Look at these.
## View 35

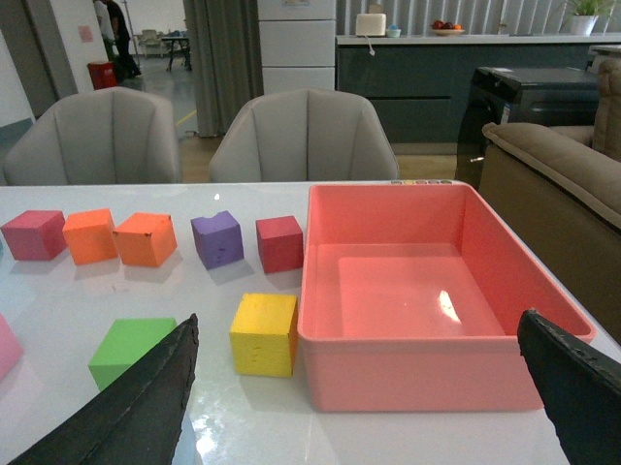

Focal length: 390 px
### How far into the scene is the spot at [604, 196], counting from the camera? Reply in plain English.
That's 1.021 m.

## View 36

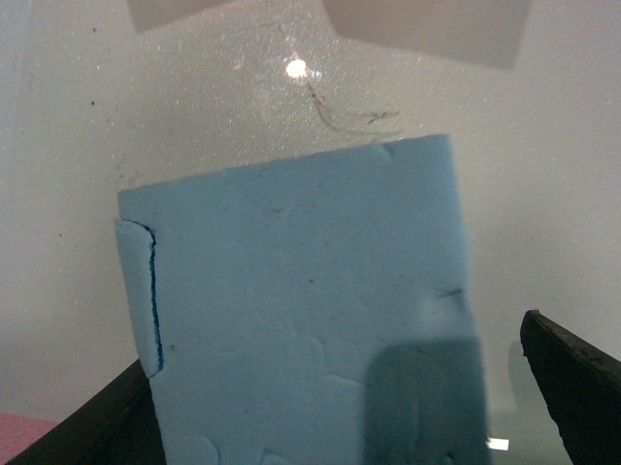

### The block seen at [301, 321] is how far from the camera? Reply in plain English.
About 0.064 m.

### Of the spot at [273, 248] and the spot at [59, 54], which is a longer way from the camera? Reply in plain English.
The spot at [59, 54] sits farther back.

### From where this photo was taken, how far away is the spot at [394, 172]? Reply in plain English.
The spot at [394, 172] sits about 0.064 m away.

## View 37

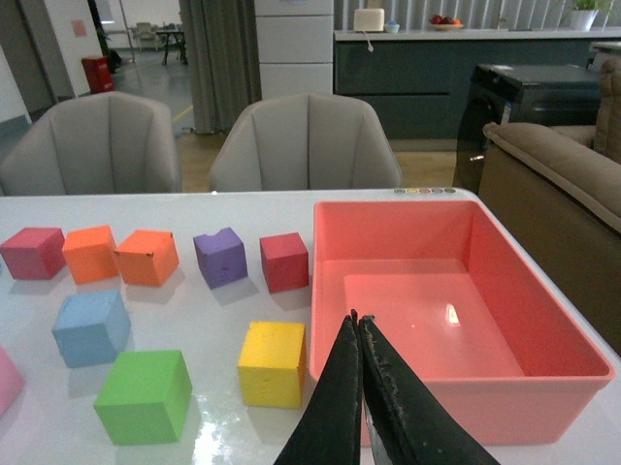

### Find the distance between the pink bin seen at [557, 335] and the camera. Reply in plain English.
0.373 m from the camera.

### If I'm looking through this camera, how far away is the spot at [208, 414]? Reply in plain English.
The spot at [208, 414] sits about 0.396 m away.

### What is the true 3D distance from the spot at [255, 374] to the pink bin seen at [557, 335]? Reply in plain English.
About 0.296 m apart.

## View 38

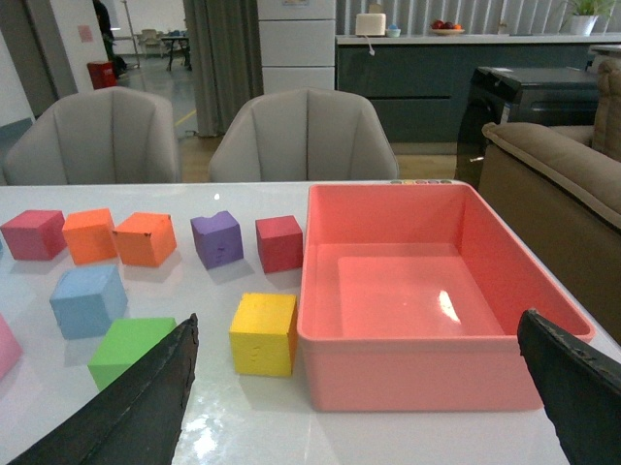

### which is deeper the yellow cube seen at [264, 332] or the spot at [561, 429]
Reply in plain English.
The yellow cube seen at [264, 332] is farther.

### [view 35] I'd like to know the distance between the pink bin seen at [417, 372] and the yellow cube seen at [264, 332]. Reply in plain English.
The distance is about 0.146 m.

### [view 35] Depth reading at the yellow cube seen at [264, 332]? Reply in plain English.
0.376 m from the camera.

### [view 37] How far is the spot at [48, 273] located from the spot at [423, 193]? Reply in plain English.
That's roughly 0.716 m.

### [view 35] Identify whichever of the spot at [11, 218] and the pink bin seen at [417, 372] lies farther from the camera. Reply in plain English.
That's the spot at [11, 218].

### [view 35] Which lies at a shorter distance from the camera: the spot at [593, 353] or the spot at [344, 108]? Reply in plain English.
The nearer one is the spot at [593, 353].

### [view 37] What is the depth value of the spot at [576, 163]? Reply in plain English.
Somewhere near 1.172 m.

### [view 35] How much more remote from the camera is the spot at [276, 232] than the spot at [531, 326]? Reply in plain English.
Around 0.460 m deeper.

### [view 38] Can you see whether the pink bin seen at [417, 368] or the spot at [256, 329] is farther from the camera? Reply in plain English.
That would be the spot at [256, 329].

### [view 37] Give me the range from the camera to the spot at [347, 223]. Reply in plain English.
The camera is 0.595 m from the spot at [347, 223].

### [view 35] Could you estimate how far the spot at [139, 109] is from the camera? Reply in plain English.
It's 1.025 m away.

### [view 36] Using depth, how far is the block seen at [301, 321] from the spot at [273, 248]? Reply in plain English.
About 0.013 m, straight-line.

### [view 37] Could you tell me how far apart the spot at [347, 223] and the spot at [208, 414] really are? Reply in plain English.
Close to 0.328 m.

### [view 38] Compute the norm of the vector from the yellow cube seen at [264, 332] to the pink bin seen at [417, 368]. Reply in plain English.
Around 0.146 m.

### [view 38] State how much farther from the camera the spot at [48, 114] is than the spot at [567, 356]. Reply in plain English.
It's 0.952 m farther away.

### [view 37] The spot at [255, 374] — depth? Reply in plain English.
Roughly 0.373 m from the viewpoint.

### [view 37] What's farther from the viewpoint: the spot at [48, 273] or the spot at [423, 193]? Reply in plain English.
The spot at [423, 193] is farther.

